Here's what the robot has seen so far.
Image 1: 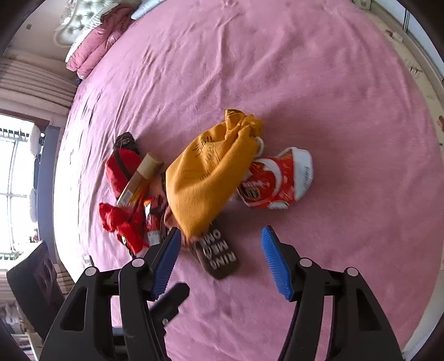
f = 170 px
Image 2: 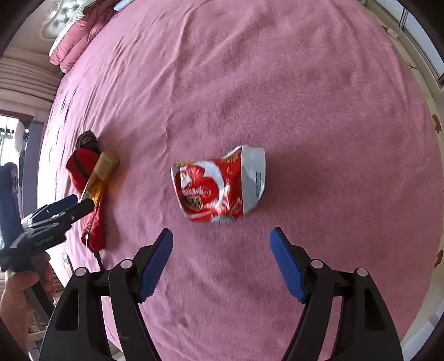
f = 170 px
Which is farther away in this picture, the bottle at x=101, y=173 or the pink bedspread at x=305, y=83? the bottle
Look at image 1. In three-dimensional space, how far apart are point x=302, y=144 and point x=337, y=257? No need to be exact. 135 millimetres
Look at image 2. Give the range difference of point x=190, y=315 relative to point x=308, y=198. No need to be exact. 37 millimetres
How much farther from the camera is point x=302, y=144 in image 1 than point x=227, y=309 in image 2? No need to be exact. 24 millimetres
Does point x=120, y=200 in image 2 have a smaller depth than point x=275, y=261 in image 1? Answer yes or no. no
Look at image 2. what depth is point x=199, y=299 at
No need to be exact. 164 millimetres
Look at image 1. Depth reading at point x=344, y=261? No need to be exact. 140 millimetres
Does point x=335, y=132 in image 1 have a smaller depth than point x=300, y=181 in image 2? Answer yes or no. no
